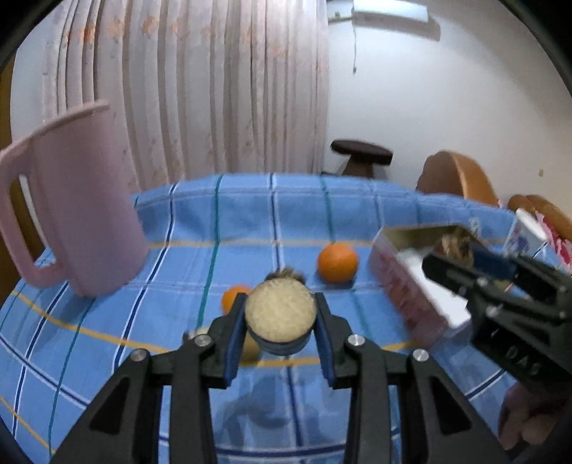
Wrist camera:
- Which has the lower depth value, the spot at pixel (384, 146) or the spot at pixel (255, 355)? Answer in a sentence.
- The spot at pixel (255, 355) is in front.
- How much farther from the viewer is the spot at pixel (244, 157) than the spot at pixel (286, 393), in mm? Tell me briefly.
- Roughly 1097 millimetres.
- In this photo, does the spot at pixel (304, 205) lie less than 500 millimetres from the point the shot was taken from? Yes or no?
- yes
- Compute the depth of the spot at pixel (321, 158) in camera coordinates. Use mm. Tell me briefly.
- Around 2343 millimetres.
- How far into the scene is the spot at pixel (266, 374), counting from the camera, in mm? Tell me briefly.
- Roughly 152 millimetres.
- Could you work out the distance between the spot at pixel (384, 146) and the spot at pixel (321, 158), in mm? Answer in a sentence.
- I get 757 millimetres.
